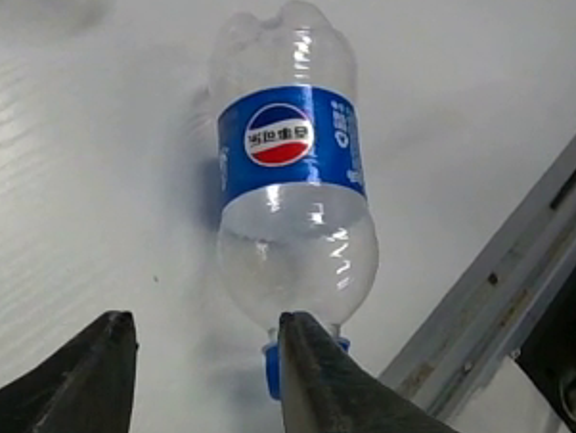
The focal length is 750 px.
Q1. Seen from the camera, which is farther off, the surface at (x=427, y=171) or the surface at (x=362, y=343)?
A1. The surface at (x=427, y=171) is further away.

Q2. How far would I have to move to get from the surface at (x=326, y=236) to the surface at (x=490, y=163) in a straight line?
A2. Roughly 7.6 in.

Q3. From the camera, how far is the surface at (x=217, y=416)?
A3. It's about 11.0 in away.

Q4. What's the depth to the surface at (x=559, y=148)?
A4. Roughly 18.9 in from the viewpoint.

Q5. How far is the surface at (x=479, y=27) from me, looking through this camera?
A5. Estimated at 19.0 in.

